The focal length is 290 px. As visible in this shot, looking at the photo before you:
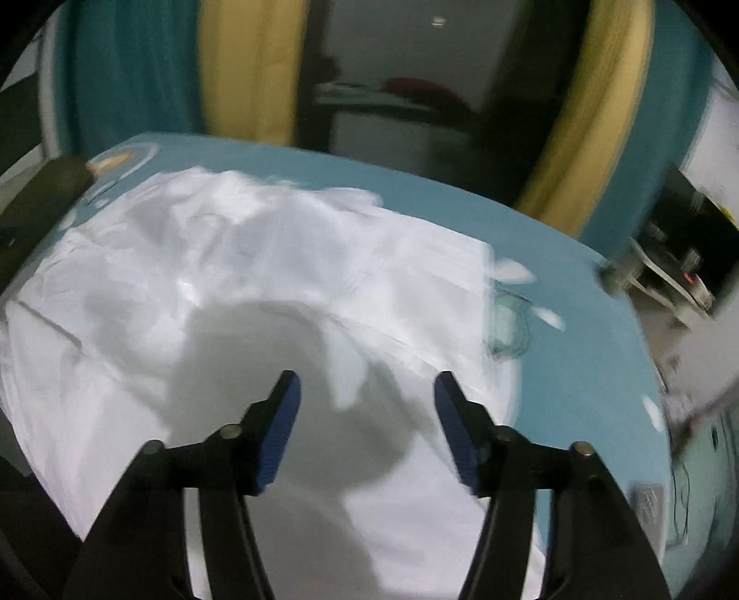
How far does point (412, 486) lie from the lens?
14.6 centimetres

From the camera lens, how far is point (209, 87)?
0.447 metres

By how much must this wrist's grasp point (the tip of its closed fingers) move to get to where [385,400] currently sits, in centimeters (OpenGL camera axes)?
(1.1, -2.7, -5.4)

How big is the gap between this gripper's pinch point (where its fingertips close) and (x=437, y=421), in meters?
0.076

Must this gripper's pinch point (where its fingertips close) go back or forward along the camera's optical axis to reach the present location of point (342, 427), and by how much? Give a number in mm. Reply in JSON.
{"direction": "forward", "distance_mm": 39}

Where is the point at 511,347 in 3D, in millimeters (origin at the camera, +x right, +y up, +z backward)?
(132, -38, -236)

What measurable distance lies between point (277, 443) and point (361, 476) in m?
0.087

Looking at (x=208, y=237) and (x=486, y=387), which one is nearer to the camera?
(x=486, y=387)

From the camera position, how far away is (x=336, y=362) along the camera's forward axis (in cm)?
19.8

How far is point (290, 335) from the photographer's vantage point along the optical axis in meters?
0.206

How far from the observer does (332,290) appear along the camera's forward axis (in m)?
0.239

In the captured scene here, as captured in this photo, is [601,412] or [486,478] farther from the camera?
[601,412]

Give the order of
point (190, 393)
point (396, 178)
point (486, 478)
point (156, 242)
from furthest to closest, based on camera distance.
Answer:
point (396, 178), point (156, 242), point (190, 393), point (486, 478)

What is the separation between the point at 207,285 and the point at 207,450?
188 mm

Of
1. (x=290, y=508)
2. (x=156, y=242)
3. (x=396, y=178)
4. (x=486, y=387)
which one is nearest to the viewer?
(x=290, y=508)

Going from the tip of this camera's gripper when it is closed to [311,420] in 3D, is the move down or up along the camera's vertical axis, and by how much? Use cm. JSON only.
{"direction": "down", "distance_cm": 3.6}

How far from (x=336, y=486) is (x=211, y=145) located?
61.4cm

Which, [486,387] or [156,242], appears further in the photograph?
[156,242]

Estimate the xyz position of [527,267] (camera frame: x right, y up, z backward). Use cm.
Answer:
(20.7, 5.1, -32.6)

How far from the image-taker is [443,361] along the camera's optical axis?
198mm

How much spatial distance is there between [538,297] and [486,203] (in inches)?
8.32

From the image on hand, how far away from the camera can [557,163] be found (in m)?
0.583

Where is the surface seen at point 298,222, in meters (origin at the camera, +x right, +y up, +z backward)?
(-0.069, 0.084, -0.271)

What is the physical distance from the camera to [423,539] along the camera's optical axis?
12.3 centimetres

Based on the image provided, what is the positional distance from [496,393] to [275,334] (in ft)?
0.581

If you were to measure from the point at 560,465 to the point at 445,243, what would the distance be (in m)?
0.252

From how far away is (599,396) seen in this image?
0.687ft
